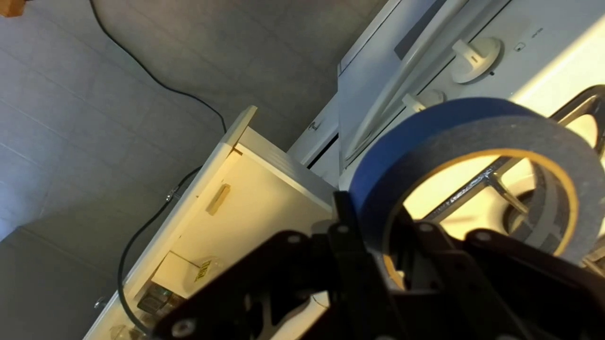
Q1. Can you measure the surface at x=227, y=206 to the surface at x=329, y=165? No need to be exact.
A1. roughly 28 cm

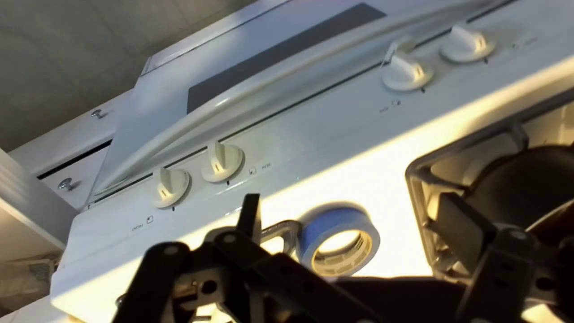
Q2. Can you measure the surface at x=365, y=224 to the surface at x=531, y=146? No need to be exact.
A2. roughly 21 cm

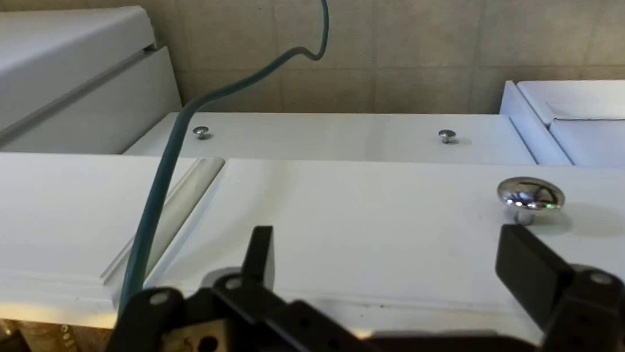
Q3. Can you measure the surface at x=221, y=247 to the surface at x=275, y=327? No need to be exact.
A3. roughly 14 cm

